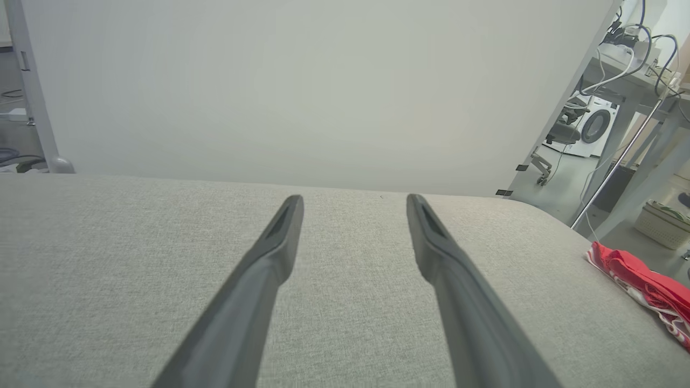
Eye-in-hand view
How far away from the viewer does point (281, 269) sit? Use a full sentence.
The camera sees point (281, 269) at a depth of 8.0 cm.
For this image, determine the depth of point (376, 254). Use a full sentence.
The distance from the camera to point (376, 254) is 31.3 cm.
How far back from the lens is point (205, 206)? Use a full sentence.
From where the picture was taken, point (205, 206) is about 32.9 cm away.
